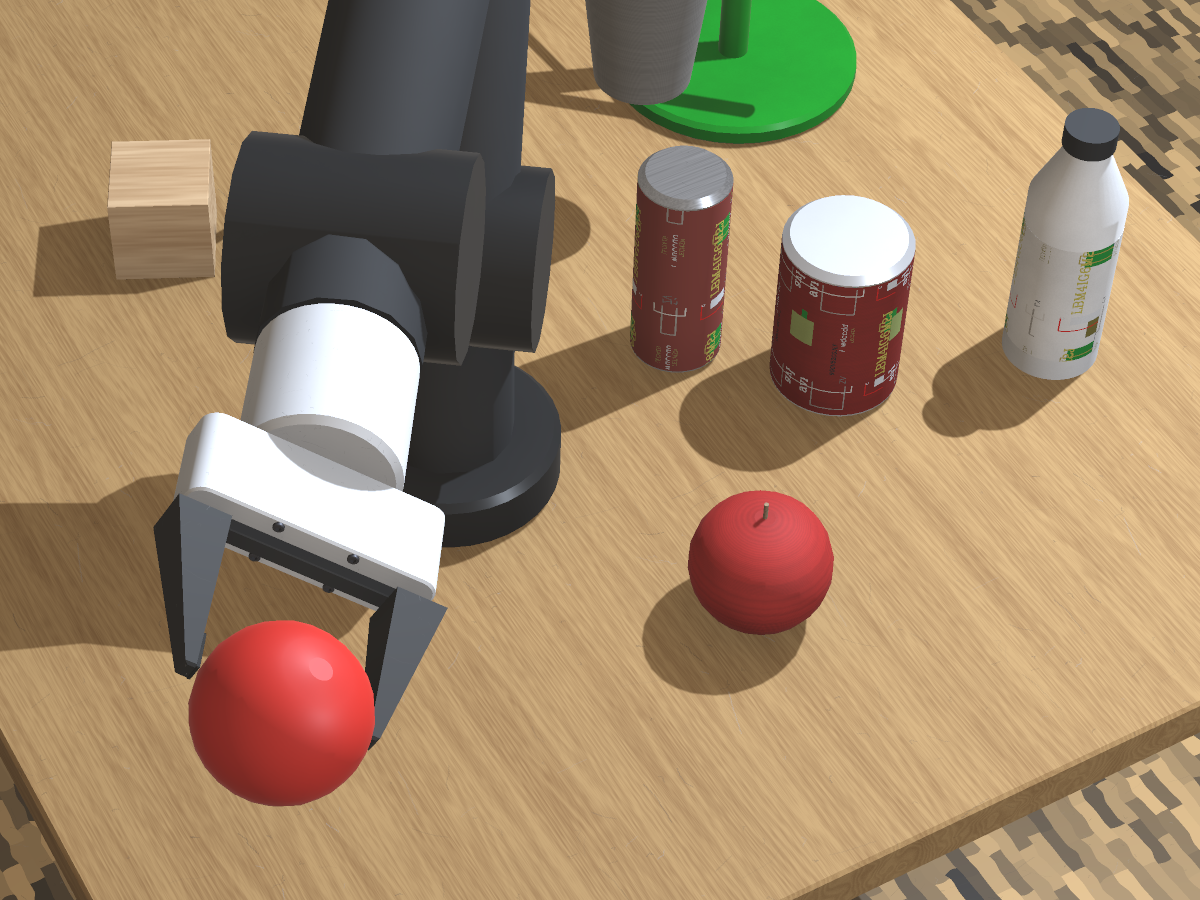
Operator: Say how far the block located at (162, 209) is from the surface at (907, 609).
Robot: roughly 0.49 m
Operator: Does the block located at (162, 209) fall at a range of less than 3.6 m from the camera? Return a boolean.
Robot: true
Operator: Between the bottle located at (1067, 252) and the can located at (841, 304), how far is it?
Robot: roughly 0.13 m
